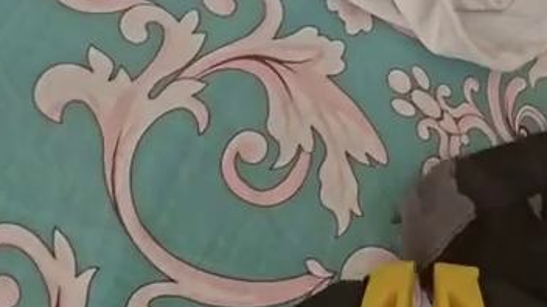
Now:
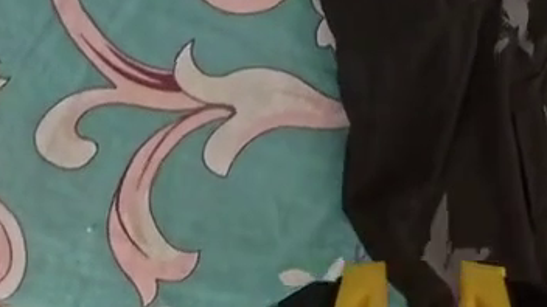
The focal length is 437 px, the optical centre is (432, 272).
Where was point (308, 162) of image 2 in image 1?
out of view
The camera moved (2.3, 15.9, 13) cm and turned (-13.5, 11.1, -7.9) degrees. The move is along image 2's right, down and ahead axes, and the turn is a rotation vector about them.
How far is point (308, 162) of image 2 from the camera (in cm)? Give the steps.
Same point in image 1: out of view, so can't triangulate
Estimated depth: about 17.1 cm
